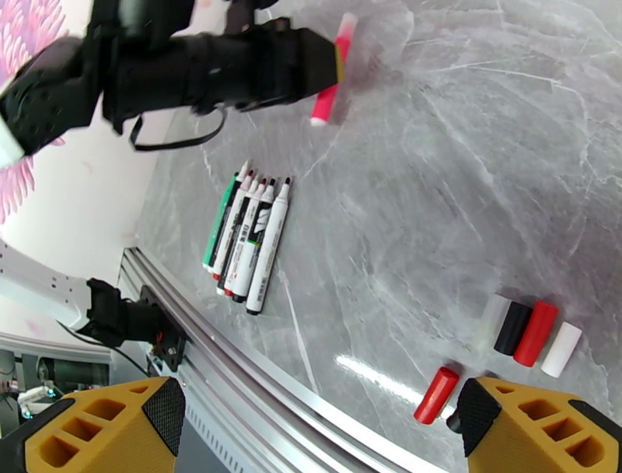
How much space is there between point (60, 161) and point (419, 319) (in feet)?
2.441

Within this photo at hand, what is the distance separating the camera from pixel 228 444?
316 mm

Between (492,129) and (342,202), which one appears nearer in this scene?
(492,129)

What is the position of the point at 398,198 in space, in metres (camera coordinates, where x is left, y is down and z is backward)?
(-0.060, -0.030, -0.247)

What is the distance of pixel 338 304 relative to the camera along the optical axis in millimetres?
265

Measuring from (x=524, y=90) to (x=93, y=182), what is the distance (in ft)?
2.549

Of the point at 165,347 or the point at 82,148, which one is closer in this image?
the point at 165,347

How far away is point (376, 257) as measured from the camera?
0.250m

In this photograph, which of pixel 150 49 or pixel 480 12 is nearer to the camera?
pixel 150 49

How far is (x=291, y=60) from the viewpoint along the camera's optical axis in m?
0.209

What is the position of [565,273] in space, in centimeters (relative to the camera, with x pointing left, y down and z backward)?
(-15.1, 2.2, -15.6)

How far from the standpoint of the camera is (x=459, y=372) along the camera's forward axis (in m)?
0.189

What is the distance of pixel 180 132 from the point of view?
1.891 feet

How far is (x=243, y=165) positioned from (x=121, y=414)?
34.5 cm

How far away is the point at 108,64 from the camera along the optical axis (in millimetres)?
149

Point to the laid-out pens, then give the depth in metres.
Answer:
(251, 230), 0.335 metres

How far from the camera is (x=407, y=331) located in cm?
22.2

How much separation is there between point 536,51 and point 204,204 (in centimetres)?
43.6
